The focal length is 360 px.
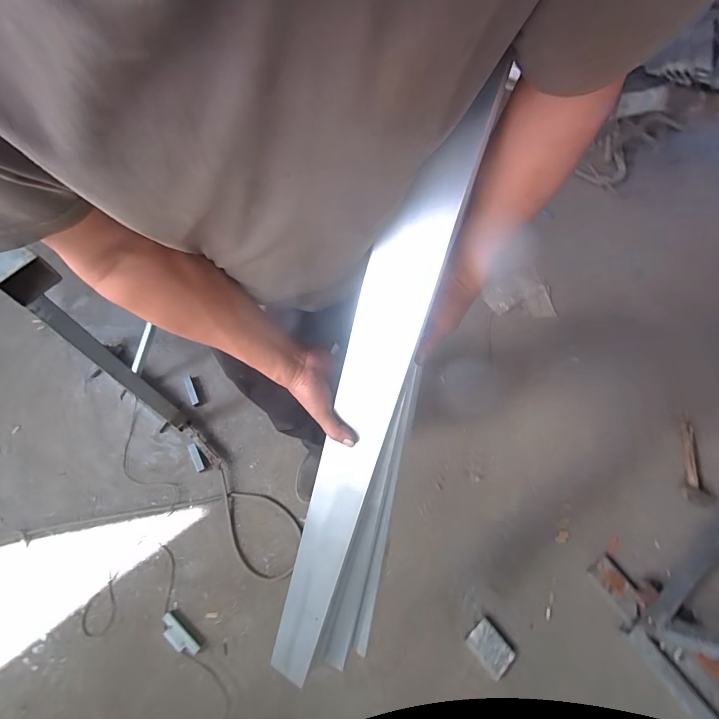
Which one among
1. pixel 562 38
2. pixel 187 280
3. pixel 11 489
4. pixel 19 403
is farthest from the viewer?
pixel 19 403

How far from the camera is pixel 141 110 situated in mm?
174

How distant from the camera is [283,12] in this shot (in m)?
0.157

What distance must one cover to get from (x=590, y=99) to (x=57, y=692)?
1.700 metres

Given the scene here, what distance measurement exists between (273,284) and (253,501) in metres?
1.022

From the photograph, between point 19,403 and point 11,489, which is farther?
point 19,403

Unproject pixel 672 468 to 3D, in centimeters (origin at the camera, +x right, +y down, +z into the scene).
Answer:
(120.8, 42.3, 139.7)

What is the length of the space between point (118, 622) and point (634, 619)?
1.564m

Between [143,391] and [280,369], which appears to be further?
[143,391]

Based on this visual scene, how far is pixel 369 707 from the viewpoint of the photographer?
101.3 centimetres

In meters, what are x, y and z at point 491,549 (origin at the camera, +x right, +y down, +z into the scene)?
(0.434, 0.625, 1.194)

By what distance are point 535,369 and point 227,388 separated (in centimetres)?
128.1

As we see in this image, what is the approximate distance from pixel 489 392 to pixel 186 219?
1.399 metres

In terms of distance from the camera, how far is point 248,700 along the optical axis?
3.278ft

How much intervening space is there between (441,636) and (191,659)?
0.731m

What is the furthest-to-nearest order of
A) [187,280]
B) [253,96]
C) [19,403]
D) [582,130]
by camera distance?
[19,403]
[187,280]
[582,130]
[253,96]

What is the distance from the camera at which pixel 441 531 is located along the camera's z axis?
3.999 feet

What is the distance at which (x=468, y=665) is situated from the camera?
3.436 ft

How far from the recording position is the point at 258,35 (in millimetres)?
161

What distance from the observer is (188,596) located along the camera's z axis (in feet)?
3.618

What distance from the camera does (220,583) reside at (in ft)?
3.662

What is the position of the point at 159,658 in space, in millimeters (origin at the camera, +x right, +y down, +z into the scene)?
(-570, 853, 1034)
